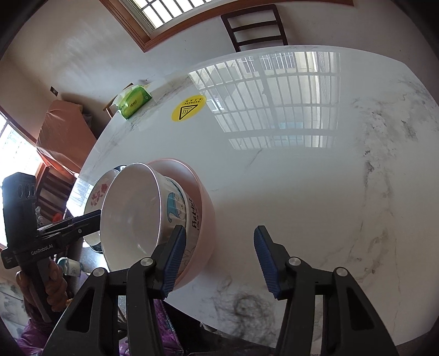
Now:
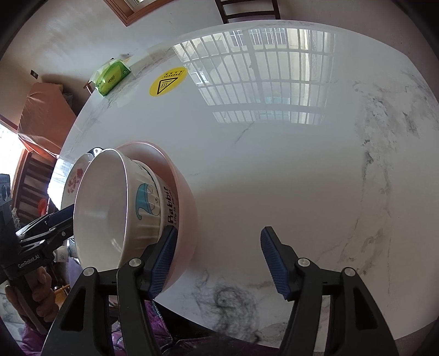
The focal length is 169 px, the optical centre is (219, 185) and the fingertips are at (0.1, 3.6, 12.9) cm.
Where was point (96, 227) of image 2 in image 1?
[122, 232]
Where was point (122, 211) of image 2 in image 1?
[146, 218]
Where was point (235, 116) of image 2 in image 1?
[250, 142]
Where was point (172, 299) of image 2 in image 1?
[191, 305]
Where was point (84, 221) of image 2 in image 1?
[111, 226]
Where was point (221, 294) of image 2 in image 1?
[241, 302]
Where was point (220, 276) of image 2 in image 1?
[243, 283]
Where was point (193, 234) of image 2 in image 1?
[211, 240]
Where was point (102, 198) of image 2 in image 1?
[128, 206]
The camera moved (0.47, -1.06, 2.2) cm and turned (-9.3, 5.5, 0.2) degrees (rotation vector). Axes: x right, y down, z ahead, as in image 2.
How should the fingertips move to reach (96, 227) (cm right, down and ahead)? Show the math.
Same point in image 1: (122, 232)
Lens distortion: too large to triangulate
Estimated depth ≈ 14.5 cm
Right of the camera ≈ -13.5 cm
Down from the camera ≈ 4.6 cm
From the fingertips = (right, down, depth) - fingertips = (-13.5, 4.6, 14.5) - (0.1, 3.6, 12.9) = (-13.6, 1.0, 1.6) cm
Is that point where the fingertips would close? no
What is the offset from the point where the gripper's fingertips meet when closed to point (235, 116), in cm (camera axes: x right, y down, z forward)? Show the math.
Same point in image 1: (250, 142)
Lens distortion: small
Corrected for the turn = (250, 142) rotated by (9.3, -5.5, -0.2) degrees = (235, 112)
Disparity in y = 112 - 116 = -4 px, too small to triangulate
Estimated depth ≈ 21.3 cm
Right of the camera ≈ 2.2 cm
Down from the camera ≈ -9.4 cm
From the fingertips = (right, down, depth) - fingertips = (2.2, -9.4, 21.3) - (0.1, 3.6, 12.9) = (2.1, -13.0, 8.4) cm
Is that point where the fingertips would close? no
